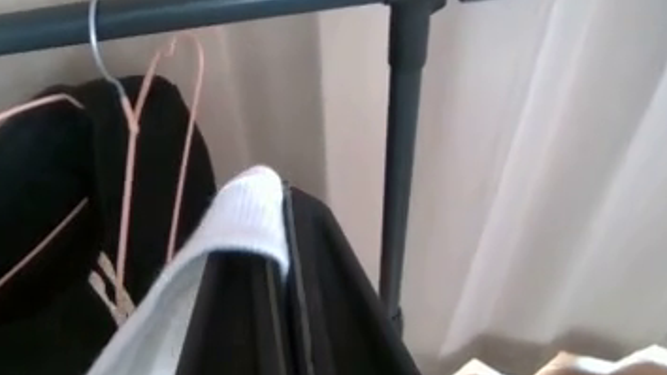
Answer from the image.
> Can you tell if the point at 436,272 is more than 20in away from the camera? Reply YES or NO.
YES
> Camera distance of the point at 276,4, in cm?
34.4cm
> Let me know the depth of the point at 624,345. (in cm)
131.7cm
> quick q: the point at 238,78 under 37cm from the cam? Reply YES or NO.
NO
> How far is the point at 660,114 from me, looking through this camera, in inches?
31.8in
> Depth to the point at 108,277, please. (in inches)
21.6in
